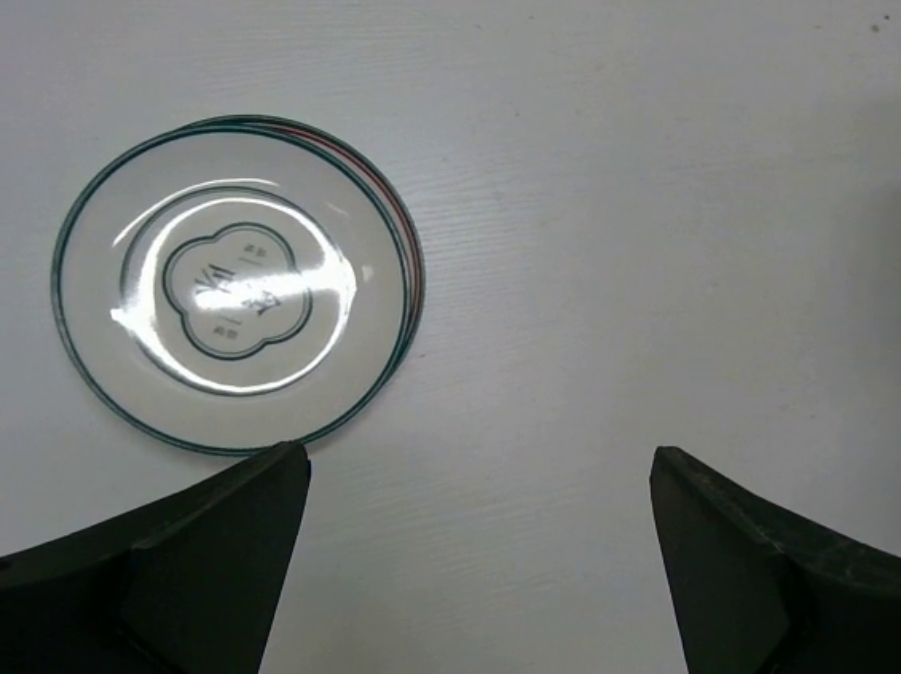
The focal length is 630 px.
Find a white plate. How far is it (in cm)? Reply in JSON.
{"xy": [240, 279], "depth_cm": 34.5}
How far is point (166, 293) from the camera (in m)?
0.333
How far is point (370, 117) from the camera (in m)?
0.377
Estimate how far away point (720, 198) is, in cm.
44.1
